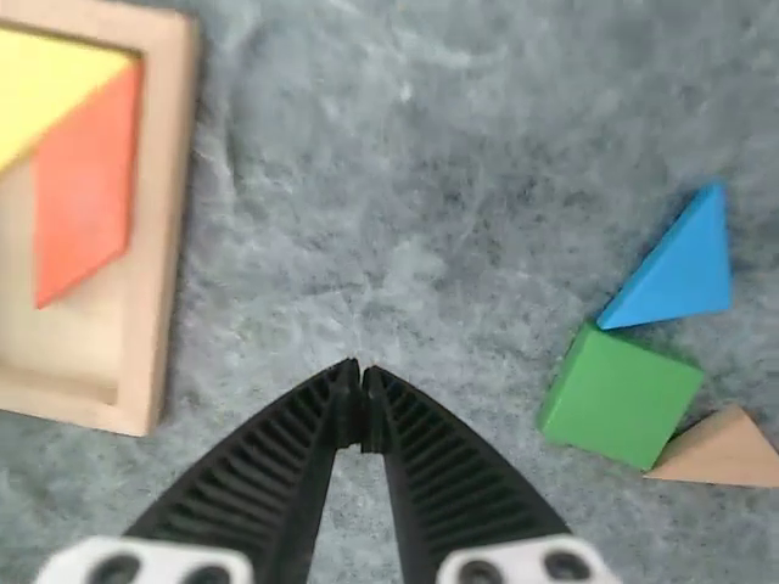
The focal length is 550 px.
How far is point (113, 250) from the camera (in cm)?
15.2
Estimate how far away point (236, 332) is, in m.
0.167
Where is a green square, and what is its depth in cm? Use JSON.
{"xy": [622, 396], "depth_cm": 16.1}
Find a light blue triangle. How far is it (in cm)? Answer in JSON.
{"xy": [682, 268], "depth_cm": 14.9}
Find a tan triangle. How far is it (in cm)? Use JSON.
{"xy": [718, 449], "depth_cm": 16.5}
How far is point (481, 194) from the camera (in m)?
0.152
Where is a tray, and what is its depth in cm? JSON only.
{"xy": [163, 242], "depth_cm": 15.3}
